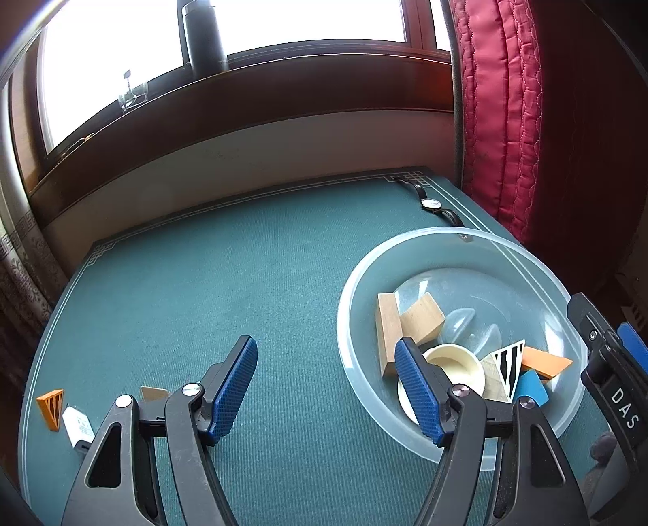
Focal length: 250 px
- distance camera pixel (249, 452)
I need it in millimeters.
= 133
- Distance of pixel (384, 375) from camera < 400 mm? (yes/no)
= Yes.
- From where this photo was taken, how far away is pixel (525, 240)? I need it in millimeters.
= 266
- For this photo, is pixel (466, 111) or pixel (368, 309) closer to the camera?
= pixel (368, 309)
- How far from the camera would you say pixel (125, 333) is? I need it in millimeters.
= 214
